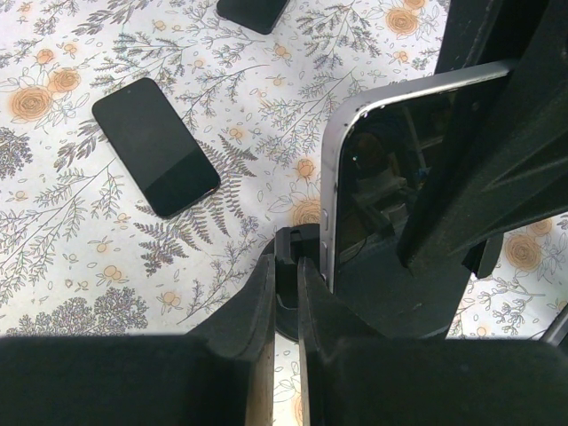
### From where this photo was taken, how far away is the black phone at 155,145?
approximately 38.1 centimetres

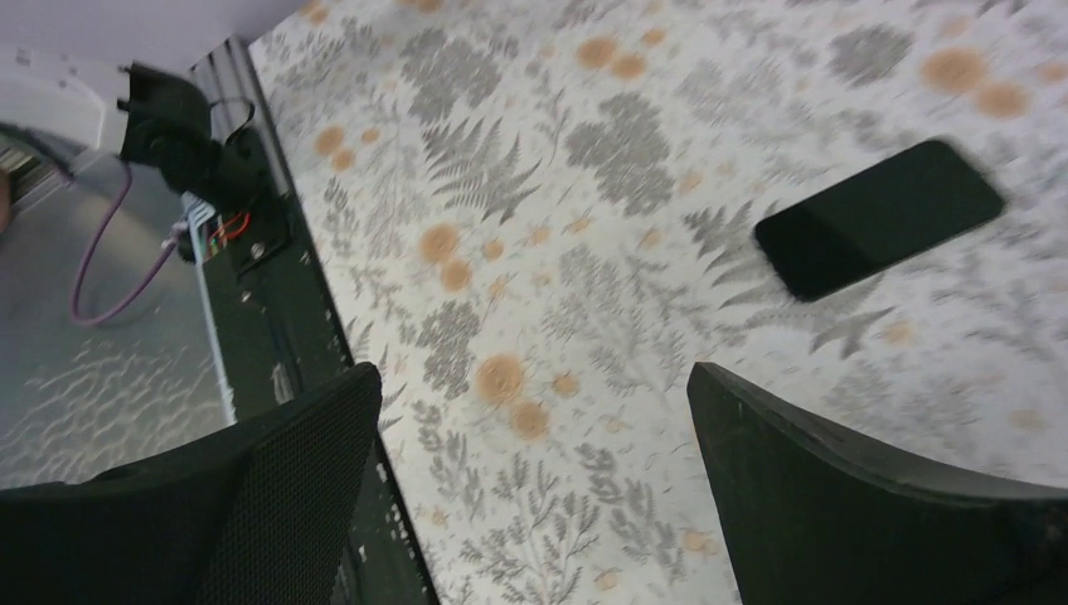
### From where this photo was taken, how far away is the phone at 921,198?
approximately 36.8 centimetres

